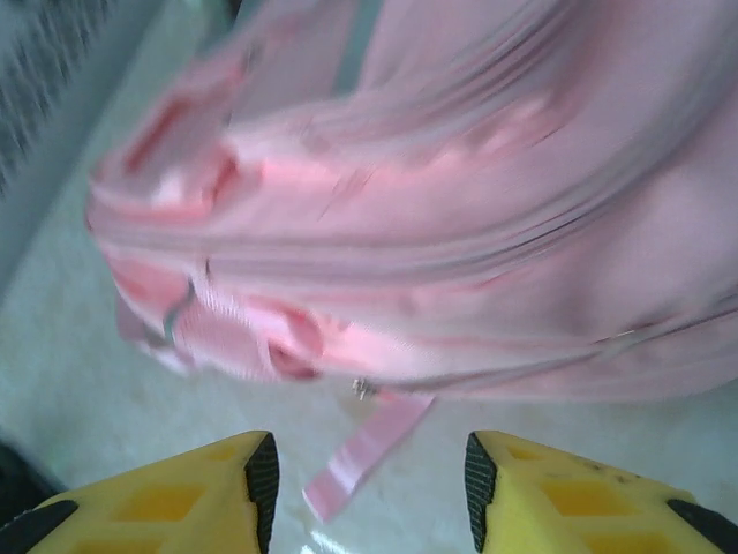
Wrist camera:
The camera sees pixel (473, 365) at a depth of 0.165 meters.
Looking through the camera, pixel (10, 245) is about 0.628 meters away.
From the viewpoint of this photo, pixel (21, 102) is 0.609 meters away.
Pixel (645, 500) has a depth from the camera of 0.063 meters.
